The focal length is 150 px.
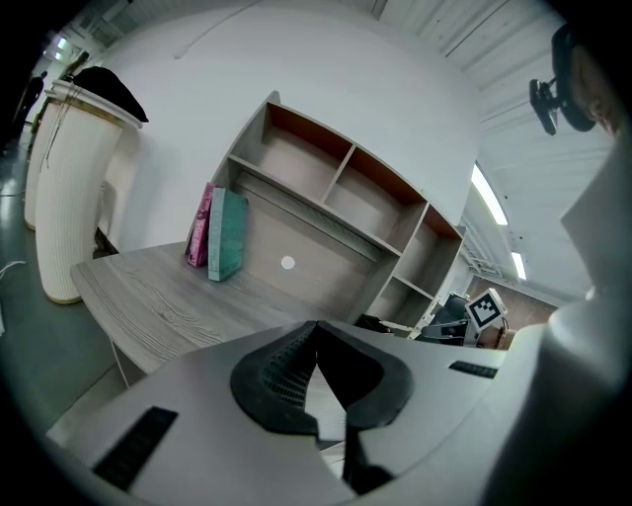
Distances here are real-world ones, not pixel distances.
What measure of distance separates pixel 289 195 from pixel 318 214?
12.0cm

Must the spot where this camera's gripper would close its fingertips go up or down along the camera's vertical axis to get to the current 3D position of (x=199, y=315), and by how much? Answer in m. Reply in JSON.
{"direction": "down", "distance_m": 0.083}

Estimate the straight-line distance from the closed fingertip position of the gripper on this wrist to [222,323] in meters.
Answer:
0.28

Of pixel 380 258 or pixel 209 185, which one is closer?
pixel 209 185

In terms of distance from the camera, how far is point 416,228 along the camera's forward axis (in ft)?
1.41

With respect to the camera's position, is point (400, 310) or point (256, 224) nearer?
point (256, 224)

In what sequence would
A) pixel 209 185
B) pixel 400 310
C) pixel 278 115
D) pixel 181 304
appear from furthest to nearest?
pixel 400 310
pixel 278 115
pixel 209 185
pixel 181 304

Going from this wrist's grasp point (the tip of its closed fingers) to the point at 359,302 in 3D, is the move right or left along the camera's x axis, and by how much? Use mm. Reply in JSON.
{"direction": "right", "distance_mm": 164}

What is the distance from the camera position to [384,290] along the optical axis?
60.2cm

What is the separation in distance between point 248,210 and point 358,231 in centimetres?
39.2

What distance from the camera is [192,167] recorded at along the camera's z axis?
46.2cm

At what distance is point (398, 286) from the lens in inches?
23.79

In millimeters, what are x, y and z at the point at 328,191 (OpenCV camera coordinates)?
(41, -163, 397)

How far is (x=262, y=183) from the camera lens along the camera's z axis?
0.49 m

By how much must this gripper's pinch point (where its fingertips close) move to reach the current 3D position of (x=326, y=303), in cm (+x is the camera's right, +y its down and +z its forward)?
(4.4, 16.9, 48.0)

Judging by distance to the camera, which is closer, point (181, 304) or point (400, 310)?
point (181, 304)

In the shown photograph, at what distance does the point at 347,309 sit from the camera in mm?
577

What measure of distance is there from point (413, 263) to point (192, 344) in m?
0.77

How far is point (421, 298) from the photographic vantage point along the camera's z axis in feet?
1.76

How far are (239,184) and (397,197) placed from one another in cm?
60.0

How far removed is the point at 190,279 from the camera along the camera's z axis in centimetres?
32.0

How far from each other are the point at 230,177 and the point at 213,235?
0.22 meters

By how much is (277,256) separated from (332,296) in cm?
27.0

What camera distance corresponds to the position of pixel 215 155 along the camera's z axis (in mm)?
465

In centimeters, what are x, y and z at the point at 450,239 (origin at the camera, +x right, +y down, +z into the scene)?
(59.5, -4.4, 51.3)

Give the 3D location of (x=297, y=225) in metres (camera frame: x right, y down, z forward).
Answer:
(-0.057, -0.086, 0.531)

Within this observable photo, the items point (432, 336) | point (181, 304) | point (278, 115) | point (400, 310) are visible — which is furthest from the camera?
point (400, 310)
